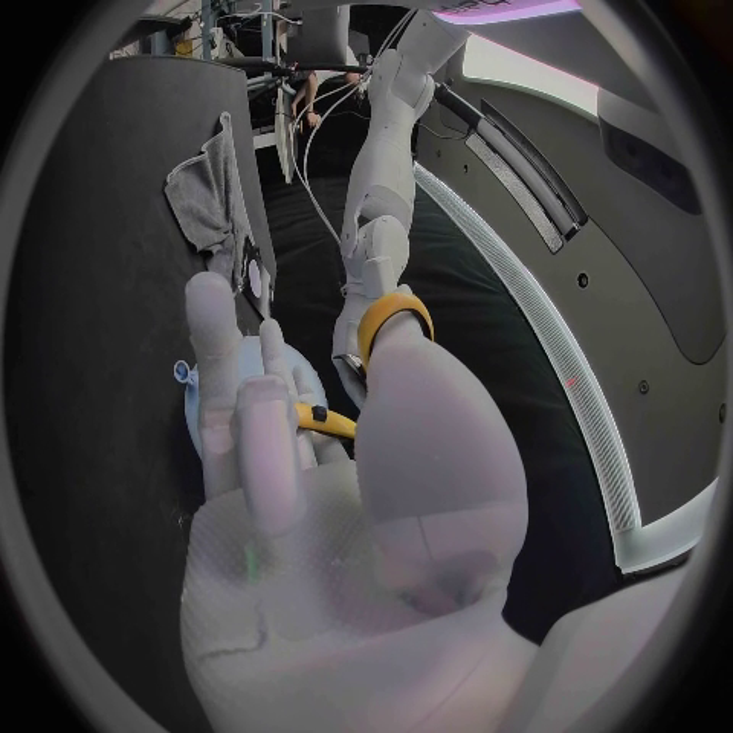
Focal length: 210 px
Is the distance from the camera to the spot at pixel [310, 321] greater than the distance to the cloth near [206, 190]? Yes.
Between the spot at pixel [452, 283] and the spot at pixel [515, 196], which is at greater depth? The spot at pixel [452, 283].
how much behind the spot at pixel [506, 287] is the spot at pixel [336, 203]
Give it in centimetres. 32.7cm.
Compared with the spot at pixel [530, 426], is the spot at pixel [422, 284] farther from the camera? Yes.
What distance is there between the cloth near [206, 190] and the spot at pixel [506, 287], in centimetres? 190.0cm.
